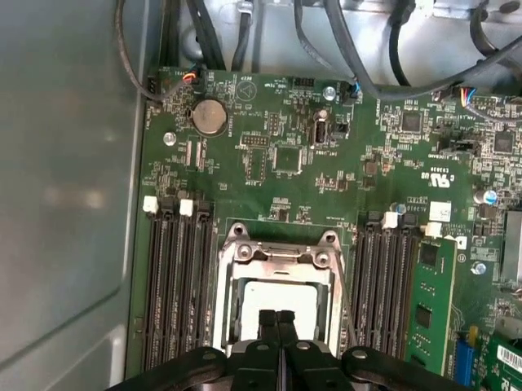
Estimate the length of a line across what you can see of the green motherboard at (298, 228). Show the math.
Physical span: about 22.5 cm
Edges: (137, 222), (504, 236)
Span in the image = sqrt((504 - 137)^2 + (236 - 222)^2) = 367 px
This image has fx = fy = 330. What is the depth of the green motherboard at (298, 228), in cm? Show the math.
Distance = focal length * physical span / span in the image = 330 * 22.5 / 367 = 20.2 cm
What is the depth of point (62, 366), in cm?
13.5
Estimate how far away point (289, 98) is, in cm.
19.7
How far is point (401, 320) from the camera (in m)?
0.193
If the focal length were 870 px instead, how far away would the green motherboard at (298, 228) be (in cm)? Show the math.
Distance = focal length * physical span / span in the image = 870 * 22.5 / 367 = 53.3 cm
